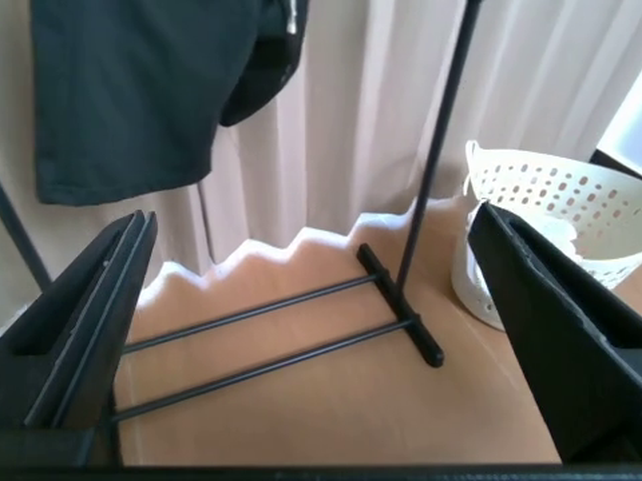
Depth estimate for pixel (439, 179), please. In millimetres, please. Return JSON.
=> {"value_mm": 1415}
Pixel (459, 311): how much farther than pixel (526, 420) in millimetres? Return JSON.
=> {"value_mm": 213}
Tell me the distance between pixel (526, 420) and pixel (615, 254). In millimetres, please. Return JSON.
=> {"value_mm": 459}
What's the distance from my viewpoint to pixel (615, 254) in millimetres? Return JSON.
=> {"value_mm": 1104}
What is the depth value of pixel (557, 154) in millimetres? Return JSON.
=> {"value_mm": 1572}
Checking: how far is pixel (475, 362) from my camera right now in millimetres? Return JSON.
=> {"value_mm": 1071}
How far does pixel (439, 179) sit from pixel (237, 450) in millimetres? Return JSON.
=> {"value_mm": 984}
